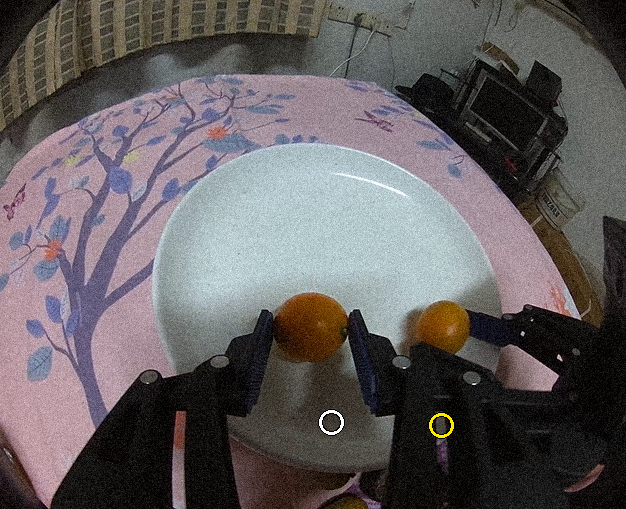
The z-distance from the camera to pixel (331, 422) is 11.2 cm.
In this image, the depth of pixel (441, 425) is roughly 9.7 cm.
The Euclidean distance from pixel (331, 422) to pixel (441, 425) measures 6.5 cm.
